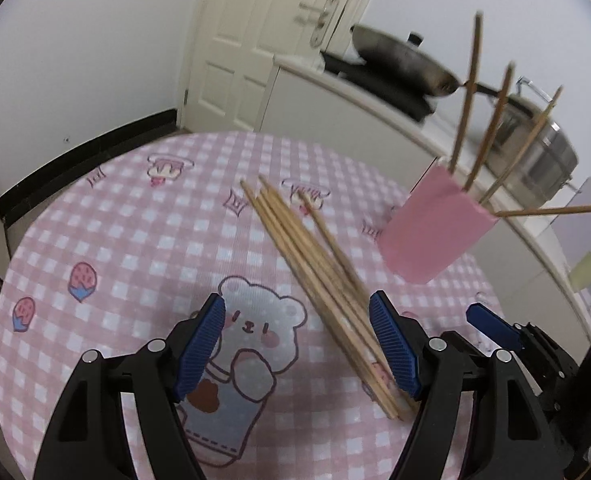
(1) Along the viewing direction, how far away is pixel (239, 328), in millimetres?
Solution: 158 mm
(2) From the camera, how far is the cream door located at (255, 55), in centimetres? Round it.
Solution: 93 cm
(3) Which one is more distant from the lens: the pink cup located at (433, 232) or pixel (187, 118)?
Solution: pixel (187, 118)
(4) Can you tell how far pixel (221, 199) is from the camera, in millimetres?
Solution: 225 mm
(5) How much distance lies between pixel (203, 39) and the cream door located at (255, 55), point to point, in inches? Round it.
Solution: 17 in
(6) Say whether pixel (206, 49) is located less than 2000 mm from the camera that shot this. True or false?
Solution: true
